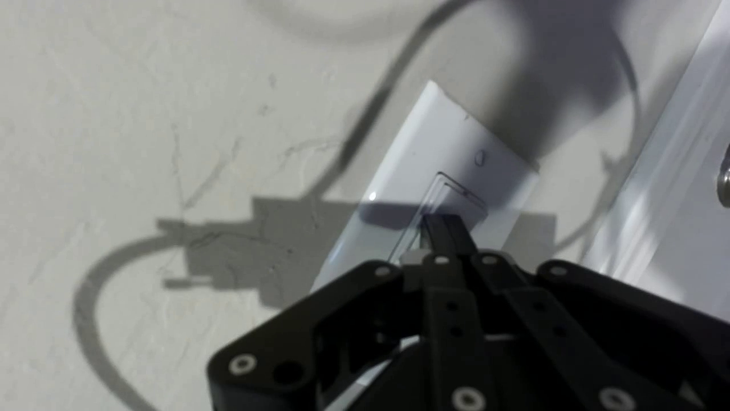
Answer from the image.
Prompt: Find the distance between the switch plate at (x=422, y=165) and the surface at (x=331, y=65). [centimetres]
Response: 5 centimetres

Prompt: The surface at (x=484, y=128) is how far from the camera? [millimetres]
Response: 179 millimetres

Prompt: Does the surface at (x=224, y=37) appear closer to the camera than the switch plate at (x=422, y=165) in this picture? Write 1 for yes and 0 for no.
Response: 1

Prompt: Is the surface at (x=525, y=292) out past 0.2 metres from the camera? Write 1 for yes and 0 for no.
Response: 0

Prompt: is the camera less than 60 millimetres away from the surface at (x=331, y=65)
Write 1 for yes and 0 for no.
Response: 0

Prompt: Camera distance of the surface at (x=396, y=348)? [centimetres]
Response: 13 centimetres

